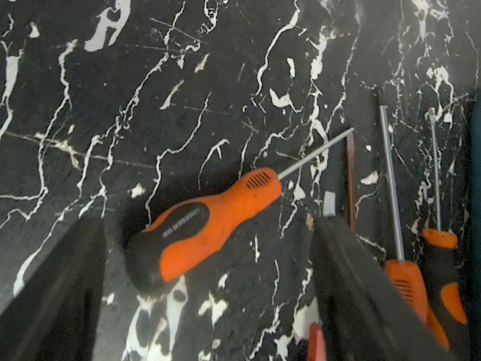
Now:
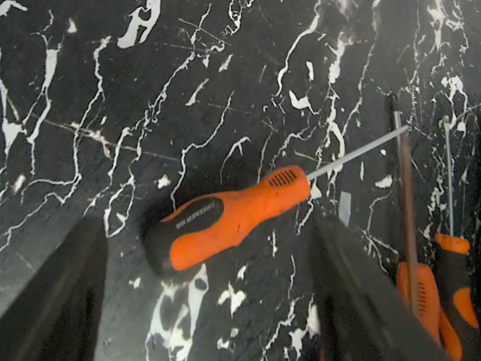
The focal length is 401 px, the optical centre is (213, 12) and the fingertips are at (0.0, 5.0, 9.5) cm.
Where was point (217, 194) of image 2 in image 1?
[200, 199]
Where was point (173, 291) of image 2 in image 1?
[150, 305]
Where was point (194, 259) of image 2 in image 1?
[183, 267]
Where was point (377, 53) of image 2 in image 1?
[360, 46]
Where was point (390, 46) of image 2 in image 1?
[373, 38]
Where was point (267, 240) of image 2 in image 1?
[249, 246]
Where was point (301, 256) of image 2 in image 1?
[285, 260]
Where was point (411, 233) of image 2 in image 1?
[397, 229]
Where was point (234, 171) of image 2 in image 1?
[213, 176]
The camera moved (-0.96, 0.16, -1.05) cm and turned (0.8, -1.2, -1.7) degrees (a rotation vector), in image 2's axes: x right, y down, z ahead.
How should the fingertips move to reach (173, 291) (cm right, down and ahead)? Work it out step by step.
In image 1: (150, 305)
Lens distortion: small
With the camera's turn undone = (150, 305) rotated by (-0.8, 1.2, 1.7) degrees = (149, 311)
Disparity in x = 149 - 173 = -24 px
Pixels from centre = 149 - 213 = -64 px
Depth = (focal length * move right - pixels from centre * move ahead) / disparity = (401 * (-0.96) - (-64) * (-1.05)) / (-24) = (-384.96 - 67.2) / (-24) = -452.16 / (-24) = 18.8 cm
Right of the camera ~ -1.8 cm
Down from the camera ~ 12.3 cm
From the fingertips = (right, down, depth) - fingertips = (-1.8, 12.3, 18.8) - (0.0, 5.0, 9.5) = (-1.8, 7.3, 9.3) cm
Would the fingertips close on that exact spot? no
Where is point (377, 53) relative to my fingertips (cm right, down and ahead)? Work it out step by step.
In image 1: (360, 46)
Lens distortion: small
With the camera's turn undone = (360, 46) rotated by (-0.8, 1.2, 1.7) degrees = (369, 56)
Disparity in x = 369 - 377 = -8 px, too small to triangulate
Depth ~ 28.7 cm
Right of the camera = (x - centre x) * depth / focal length = (377 - 213) * 28.7 / 401 = 11.7 cm
Down from the camera = (y - centre y) * depth / focal length = (53 - 12) * 28.7 / 401 = 2.9 cm
From the fingertips = (right, down, depth) - fingertips = (11.7, 2.9, 28.7) - (0.0, 5.0, 9.5) = (11.7, -2.1, 19.2) cm
Would the fingertips close on that exact spot? no
